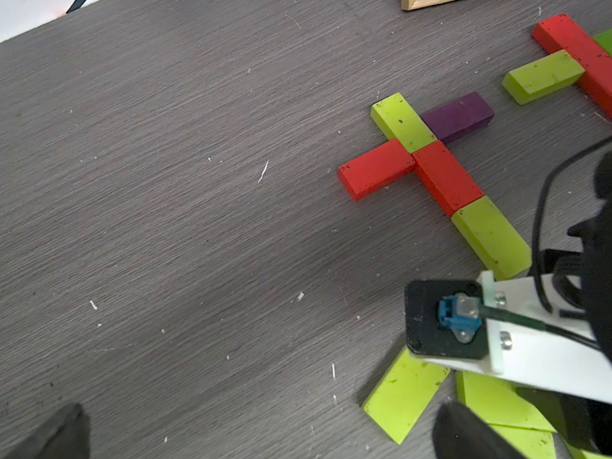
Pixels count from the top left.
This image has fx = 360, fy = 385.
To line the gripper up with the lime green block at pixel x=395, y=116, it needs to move 12.8 cm to the right.
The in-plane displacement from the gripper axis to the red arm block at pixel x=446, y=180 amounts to 15.9 cm to the right and 2.1 cm down.
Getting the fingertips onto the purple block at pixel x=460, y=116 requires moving 18.4 cm to the right, 1.8 cm up and 26.9 cm forward.
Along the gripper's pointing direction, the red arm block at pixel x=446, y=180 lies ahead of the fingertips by 22.2 cm.
